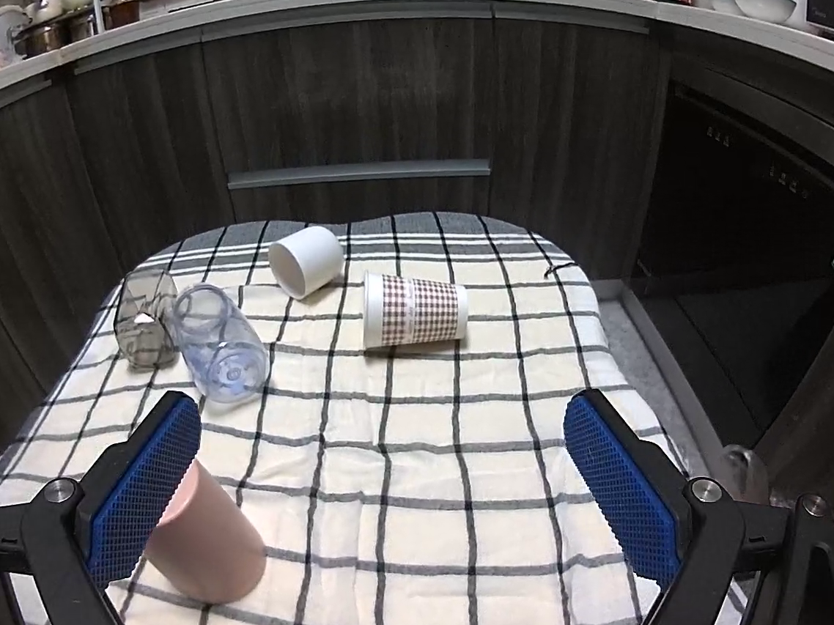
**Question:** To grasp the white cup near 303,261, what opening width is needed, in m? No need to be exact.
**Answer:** 0.09 meters

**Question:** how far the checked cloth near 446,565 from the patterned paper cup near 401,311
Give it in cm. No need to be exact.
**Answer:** 21 centimeters

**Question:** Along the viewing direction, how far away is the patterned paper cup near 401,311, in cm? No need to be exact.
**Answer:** 39 centimeters

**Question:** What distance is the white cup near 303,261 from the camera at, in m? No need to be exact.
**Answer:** 0.46 meters

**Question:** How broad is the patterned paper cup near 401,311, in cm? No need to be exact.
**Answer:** 6 centimeters

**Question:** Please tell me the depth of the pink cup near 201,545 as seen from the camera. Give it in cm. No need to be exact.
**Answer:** 19 centimeters

